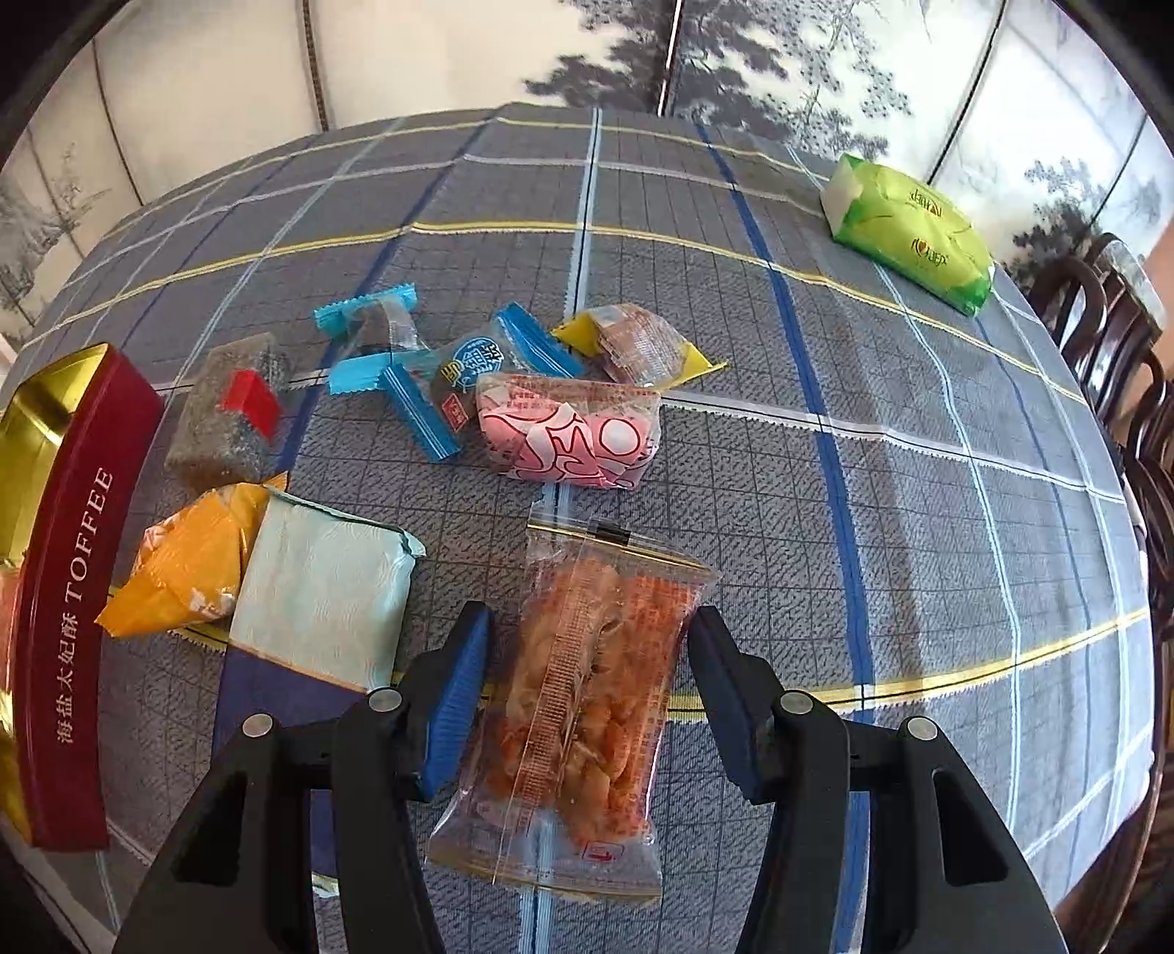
Q1. What would a ruler say the pink-white packet at <573, 434> is, lengthwise?
Options: 50 millimeters | 30 millimeters
A1. 50 millimeters

Q2. With the gripper opened to 50 millimeters, will the pink-white packet at <573, 434> fit between the fingers?
Options: No | Yes
A2. Yes

Q3. At what distance from the camera does the yellow wrapper at <639, 342> appear?
Options: 318 millimeters | 148 millimeters
A3. 148 millimeters

Q4. the depth at the grey block at <234, 419>?
Options: 120 millimeters | 60 millimeters
A4. 120 millimeters

Q5. Depth comparison between the green pack at <910, 228> and the pale packet at <323, 595>: which is farther?
Options: the pale packet | the green pack
A5. the green pack

